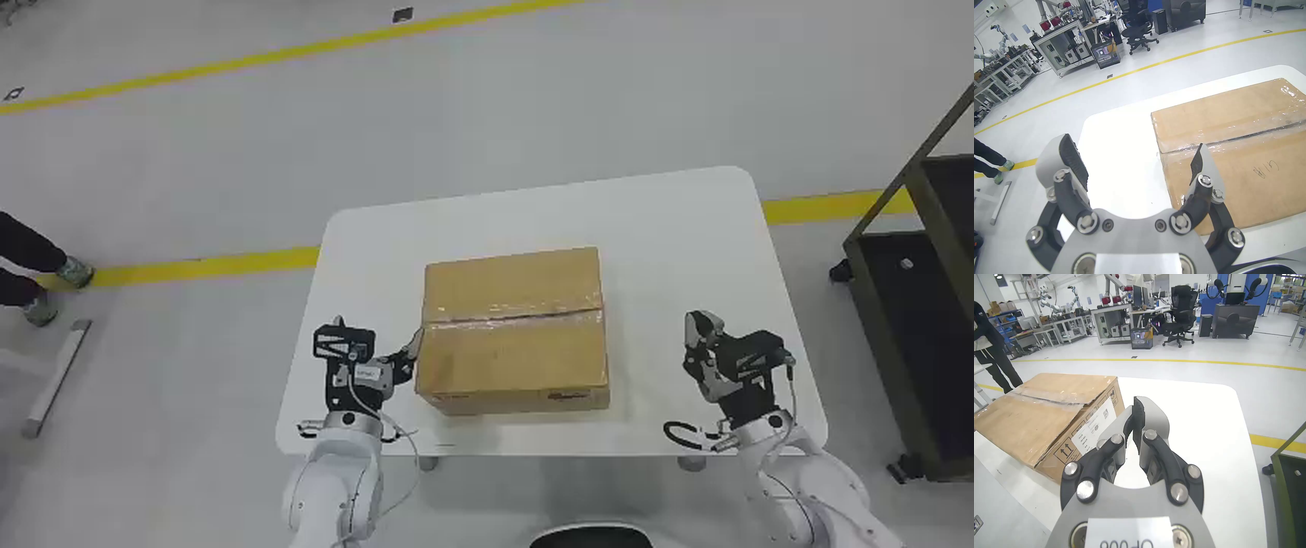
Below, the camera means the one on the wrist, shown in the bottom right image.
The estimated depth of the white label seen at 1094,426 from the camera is 10.5 in.
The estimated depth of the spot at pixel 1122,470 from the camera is 11.8 in.
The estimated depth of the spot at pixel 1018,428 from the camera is 8.4 in.
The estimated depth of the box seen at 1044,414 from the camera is 9.2 in.
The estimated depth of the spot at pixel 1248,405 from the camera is 47.7 in.
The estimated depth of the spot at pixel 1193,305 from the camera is 98.3 in.
